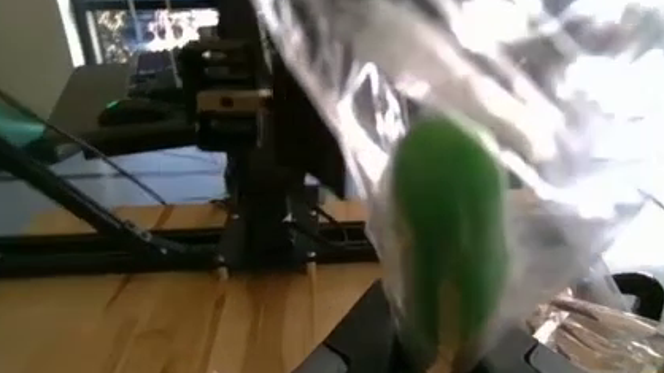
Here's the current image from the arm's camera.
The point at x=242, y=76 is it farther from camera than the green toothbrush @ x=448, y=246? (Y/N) Y
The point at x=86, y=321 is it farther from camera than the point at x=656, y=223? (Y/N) N
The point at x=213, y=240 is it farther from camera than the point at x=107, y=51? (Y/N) N
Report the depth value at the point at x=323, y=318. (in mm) ~548 millimeters
